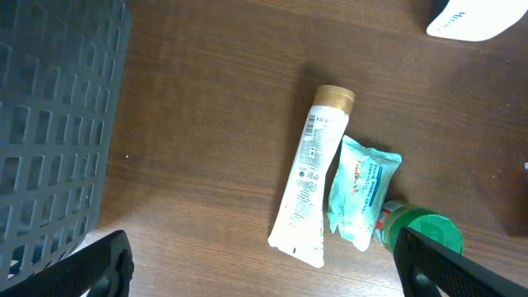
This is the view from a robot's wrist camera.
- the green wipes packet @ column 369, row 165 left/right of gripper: right
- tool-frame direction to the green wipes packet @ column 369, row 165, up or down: down
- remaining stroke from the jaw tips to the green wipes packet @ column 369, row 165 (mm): 209
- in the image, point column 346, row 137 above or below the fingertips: above
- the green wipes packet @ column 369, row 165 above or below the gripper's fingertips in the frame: above
